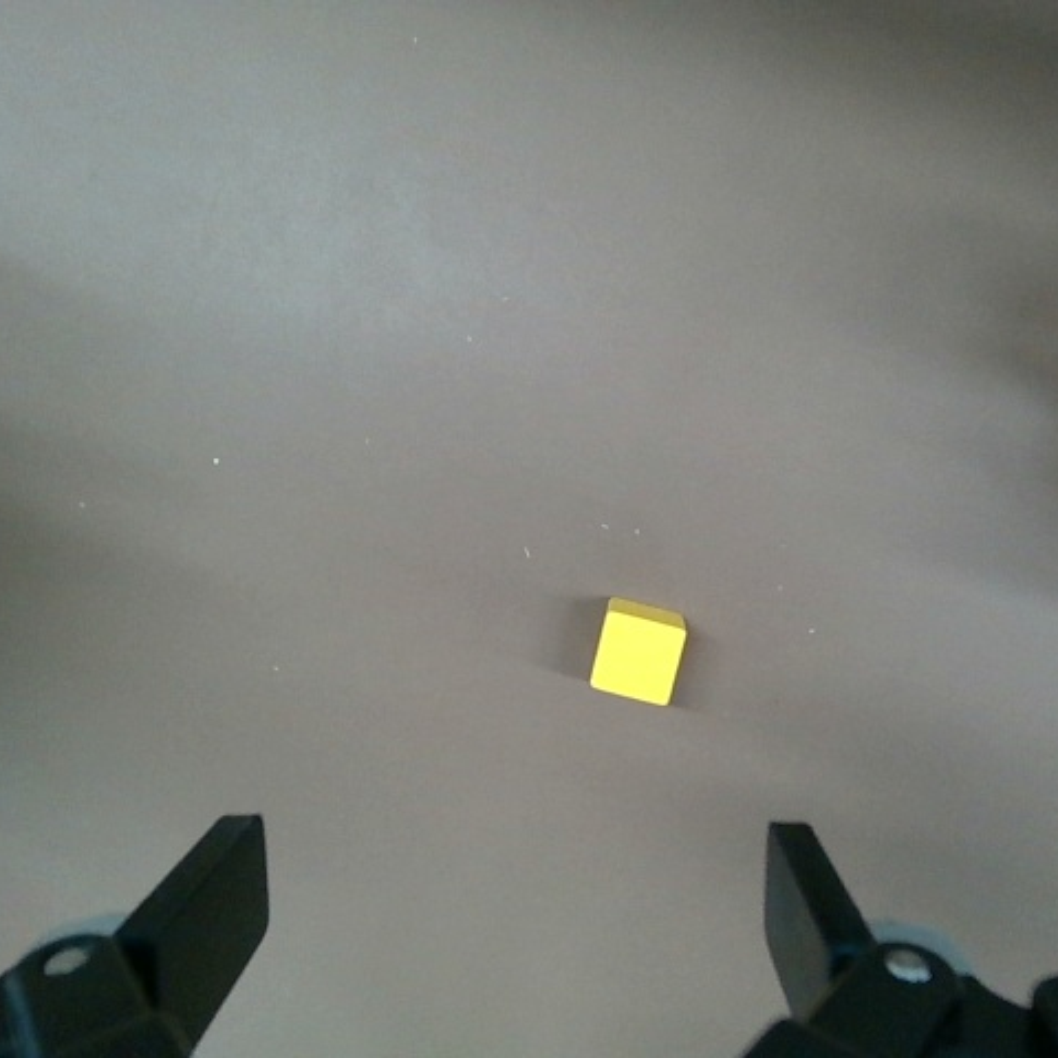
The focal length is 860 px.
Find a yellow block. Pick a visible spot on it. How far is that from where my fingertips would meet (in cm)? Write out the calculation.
Where the fingertips would meet: pixel (524, 842), depth ≈ 16.4 cm
Yellow block: pixel (642, 638), depth ≈ 52.4 cm
Forward = object depth - fingertip depth = 52.4 - 16.4 = 36.0 cm
Right of the fingertips ≈ 4.9 cm
Down from the fingertips ≈ 0.5 cm
Straight-line distance = sqrt(forward^2 + right^2 + down^2) = sqrt(36.0^2 + 4.9^2 + 0.5^2) = 36.3 cm
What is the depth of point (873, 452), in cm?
53.7
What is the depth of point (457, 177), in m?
0.538
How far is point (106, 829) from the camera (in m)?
0.612
